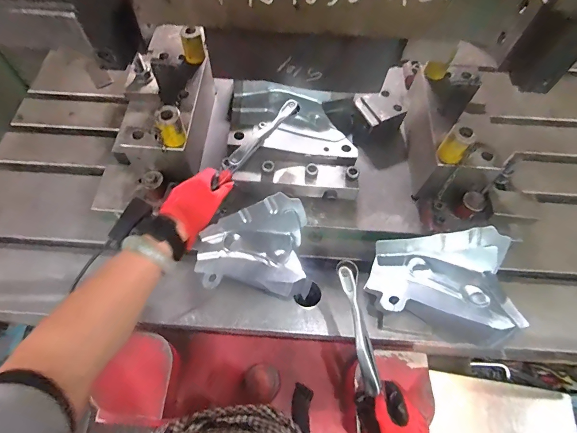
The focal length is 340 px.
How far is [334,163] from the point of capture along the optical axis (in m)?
0.652

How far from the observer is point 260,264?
1.848ft

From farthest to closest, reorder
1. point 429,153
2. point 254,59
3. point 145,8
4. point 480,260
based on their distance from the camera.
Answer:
point 429,153 > point 480,260 > point 254,59 > point 145,8

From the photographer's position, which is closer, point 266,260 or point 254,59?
point 254,59

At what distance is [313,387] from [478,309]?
29.6 cm

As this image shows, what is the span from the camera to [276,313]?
599 mm

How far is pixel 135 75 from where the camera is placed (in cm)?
72.7

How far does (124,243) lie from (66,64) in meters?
0.697

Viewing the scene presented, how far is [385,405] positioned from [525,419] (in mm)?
510

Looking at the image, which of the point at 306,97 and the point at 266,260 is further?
the point at 306,97

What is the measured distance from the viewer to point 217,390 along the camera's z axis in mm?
591

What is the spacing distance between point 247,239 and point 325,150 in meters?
0.224

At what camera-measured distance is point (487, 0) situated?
0.416 m

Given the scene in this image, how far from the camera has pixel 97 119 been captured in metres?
0.767

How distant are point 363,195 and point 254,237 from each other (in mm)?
237

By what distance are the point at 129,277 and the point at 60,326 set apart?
7.7 cm

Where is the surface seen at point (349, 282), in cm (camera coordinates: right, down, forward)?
(8.1, 8.9, 46.8)

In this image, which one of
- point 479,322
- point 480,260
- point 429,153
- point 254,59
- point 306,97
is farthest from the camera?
point 306,97

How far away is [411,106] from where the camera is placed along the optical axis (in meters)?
0.722

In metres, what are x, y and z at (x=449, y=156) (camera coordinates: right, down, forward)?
(0.257, -0.096, 0.566)

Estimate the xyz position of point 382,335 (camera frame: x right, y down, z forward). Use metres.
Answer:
(0.159, 0.202, 0.591)

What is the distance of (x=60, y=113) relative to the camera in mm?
752

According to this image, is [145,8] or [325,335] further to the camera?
[325,335]
